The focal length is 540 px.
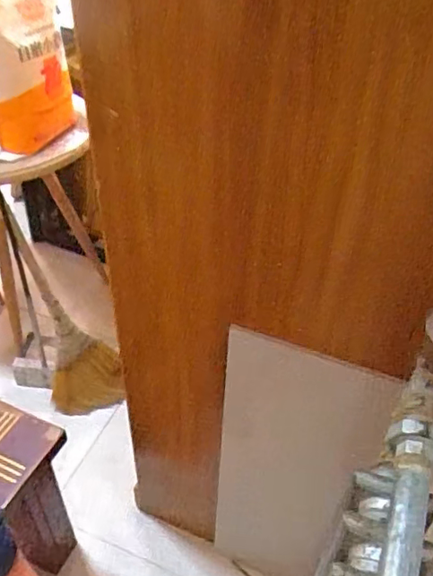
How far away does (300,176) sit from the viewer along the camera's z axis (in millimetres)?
722

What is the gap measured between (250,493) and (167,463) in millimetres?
238

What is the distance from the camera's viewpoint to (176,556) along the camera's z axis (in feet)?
4.145

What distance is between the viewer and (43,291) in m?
1.417

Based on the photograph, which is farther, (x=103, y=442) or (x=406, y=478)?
(x=103, y=442)

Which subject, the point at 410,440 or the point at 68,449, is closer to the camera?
the point at 410,440

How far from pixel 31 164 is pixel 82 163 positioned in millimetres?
129

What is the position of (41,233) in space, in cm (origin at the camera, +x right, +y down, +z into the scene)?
(-67.0, -21.0, 207.8)

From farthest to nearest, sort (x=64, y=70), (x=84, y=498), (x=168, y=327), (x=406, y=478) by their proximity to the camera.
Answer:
(x=84, y=498)
(x=64, y=70)
(x=168, y=327)
(x=406, y=478)

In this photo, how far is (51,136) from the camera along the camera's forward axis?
130.5 centimetres

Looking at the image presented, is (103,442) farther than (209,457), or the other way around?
(103,442)

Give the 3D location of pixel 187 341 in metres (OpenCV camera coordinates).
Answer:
(-0.060, 0.112, 1.134)

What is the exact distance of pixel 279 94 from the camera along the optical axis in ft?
1.893

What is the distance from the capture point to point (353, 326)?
3.215 feet

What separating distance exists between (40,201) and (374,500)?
1661mm

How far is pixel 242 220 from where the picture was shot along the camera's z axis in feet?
2.803

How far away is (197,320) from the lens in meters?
1.082

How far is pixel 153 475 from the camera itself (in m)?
1.328

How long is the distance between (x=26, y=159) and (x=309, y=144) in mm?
838

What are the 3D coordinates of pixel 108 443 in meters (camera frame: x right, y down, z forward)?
(-0.288, 0.418, 1.462)

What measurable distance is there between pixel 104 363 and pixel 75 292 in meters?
0.448

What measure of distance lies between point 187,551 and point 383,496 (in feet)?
2.683

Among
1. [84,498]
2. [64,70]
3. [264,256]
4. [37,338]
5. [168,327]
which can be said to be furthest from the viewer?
[37,338]
